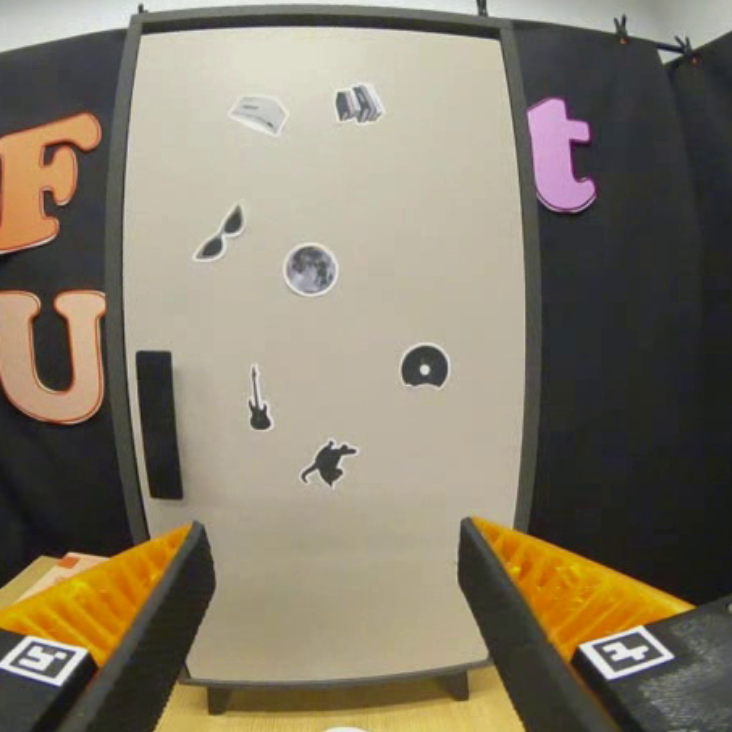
Does dragging the black vertical handle leftward take it away from the middle of the image?

yes

If you covered the right half of this photo with your hand, would most of the black vertical handle still be visible?

yes

